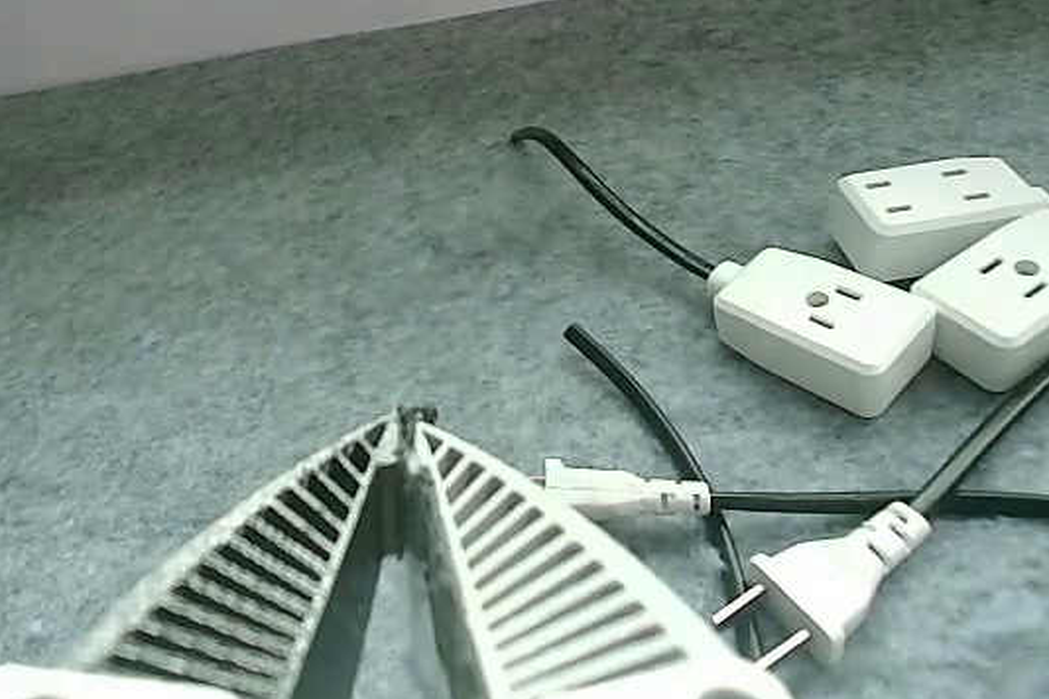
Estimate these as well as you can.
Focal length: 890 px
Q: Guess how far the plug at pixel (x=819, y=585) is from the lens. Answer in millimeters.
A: Around 186 mm.
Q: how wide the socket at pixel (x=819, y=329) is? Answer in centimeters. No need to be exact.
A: Around 3 cm.
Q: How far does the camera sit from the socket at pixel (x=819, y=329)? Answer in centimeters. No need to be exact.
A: Around 22 cm.
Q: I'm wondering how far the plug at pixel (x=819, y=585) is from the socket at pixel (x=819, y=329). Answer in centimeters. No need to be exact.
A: Around 7 cm.
